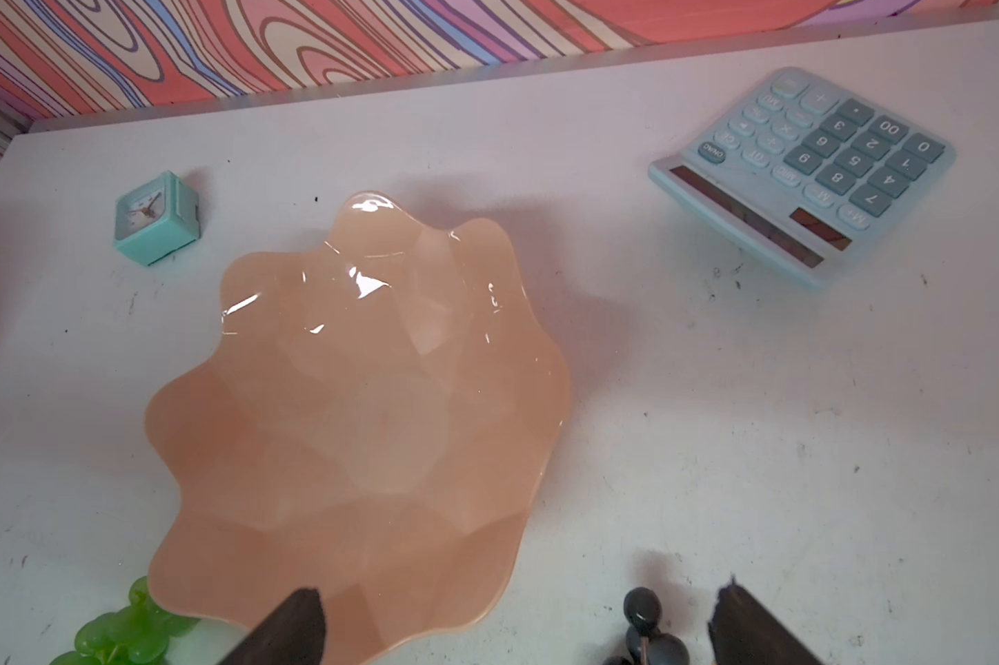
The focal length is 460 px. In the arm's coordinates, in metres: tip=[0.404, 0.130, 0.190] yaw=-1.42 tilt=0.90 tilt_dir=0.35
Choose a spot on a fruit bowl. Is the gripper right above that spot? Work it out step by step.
Fruit bowl: pixel (357, 437)
Spot straight below the gripper: (593, 580)
Gap right in the image ~ -0.150 m
Gap up in the image ~ 0.080 m
Image right, in the arm's axes = (cos(yaw), sin(yaw)) = (cos(-1.42), sin(-1.42)) = (0.150, -0.989)
Image up, in the arm's axes = (-sin(yaw), cos(yaw)) = (0.989, 0.150)
Move = gap right * image right + gap up * image up = -0.150 * (0.150, -0.989) + 0.080 * (0.989, 0.150) = (0.057, 0.160) m
Target = tip + move = (0.404, 0.130) + (0.057, 0.160) = (0.461, 0.290) m
Length of the move = sqrt(0.057**2 + 0.160**2) = 0.170 m
Lined up (within 0.02 m)? 0.170 >= 0.02, so no
